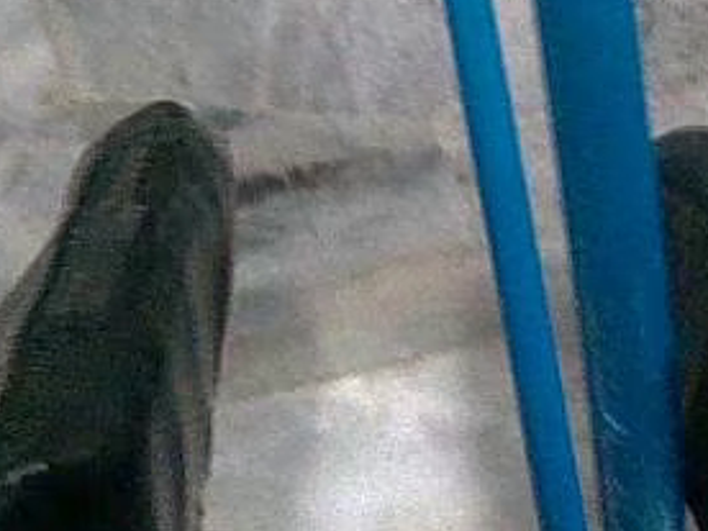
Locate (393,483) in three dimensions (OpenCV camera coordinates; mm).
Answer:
(28, 152, 763)

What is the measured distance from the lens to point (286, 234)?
0.748m

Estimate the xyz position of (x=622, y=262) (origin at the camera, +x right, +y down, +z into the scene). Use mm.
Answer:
(18, 0, 70)

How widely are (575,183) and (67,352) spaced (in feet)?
0.111

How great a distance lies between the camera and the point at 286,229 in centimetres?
74.8

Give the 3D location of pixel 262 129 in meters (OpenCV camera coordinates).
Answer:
(-0.065, -0.098, 0.746)

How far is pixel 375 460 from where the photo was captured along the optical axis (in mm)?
761

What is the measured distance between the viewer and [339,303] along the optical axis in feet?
2.481

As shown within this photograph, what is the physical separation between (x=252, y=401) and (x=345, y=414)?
0.066 meters

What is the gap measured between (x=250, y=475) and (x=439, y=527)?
142 mm

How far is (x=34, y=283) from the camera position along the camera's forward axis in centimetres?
7.2

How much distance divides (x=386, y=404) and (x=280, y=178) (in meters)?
0.177

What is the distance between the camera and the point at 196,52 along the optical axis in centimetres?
73.6

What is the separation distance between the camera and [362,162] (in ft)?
2.502

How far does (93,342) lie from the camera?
6.6 centimetres

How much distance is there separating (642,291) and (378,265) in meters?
0.693

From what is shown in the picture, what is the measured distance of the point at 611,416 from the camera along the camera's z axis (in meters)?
0.077

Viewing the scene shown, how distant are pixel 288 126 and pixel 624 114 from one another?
0.694 metres
